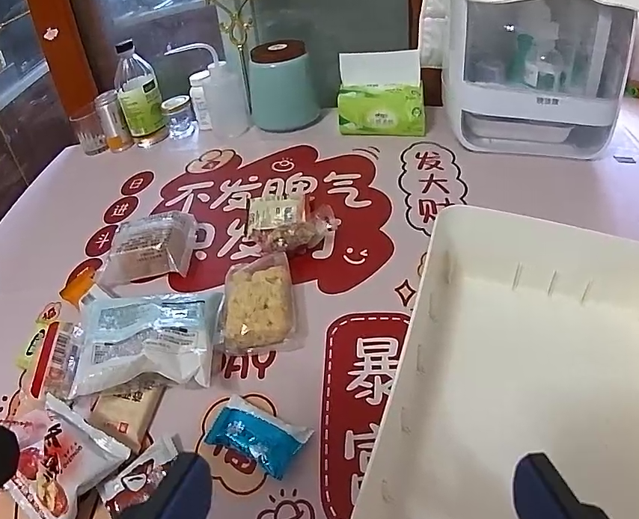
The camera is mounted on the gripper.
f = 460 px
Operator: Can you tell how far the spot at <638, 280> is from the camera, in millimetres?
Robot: Roughly 368 mm
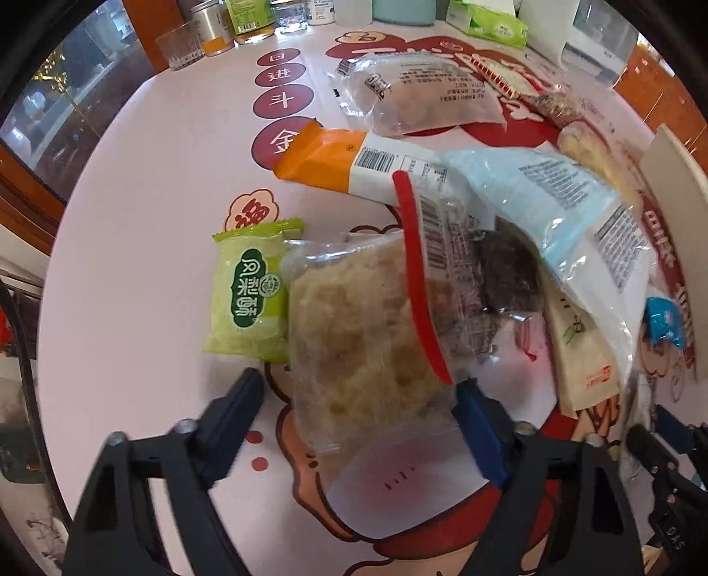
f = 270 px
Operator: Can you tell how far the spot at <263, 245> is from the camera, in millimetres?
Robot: Roughly 123 mm
